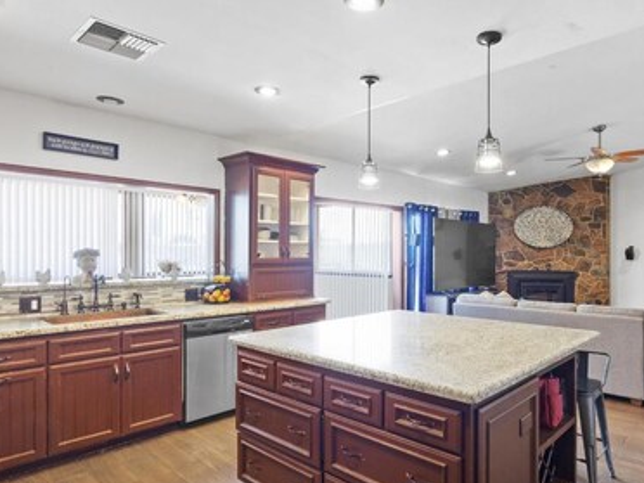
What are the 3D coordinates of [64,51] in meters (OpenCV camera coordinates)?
(-1.37, -1.03, 2.73)

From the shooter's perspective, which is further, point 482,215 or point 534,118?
point 482,215

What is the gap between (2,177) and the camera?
3.42 m

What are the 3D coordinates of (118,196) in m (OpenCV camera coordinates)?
(-1.59, -0.35, 3.94)

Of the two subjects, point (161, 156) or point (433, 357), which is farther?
point (161, 156)

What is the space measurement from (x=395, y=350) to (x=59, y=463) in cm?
236

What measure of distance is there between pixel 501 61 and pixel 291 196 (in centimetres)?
244

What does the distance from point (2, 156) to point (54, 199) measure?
16.0 inches

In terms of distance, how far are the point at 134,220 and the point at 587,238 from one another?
6.82 meters

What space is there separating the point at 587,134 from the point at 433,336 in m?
4.10

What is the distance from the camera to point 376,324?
2.83 m

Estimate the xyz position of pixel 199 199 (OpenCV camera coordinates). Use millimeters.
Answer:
(-1082, -373, 4417)

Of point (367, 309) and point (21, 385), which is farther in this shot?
point (367, 309)

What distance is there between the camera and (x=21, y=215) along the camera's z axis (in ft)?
11.5

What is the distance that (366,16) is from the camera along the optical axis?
2186 mm

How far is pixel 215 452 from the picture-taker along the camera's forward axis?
311 cm

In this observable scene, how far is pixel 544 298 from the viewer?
7.33 meters

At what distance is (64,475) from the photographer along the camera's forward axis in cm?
291

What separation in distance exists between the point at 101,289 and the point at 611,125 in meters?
5.27

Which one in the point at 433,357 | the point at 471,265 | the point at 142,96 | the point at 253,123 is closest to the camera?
the point at 433,357

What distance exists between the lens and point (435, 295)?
261 inches

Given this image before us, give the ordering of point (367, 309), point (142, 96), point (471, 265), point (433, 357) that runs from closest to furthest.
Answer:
point (433, 357), point (142, 96), point (367, 309), point (471, 265)

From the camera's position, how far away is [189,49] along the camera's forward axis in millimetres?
2644
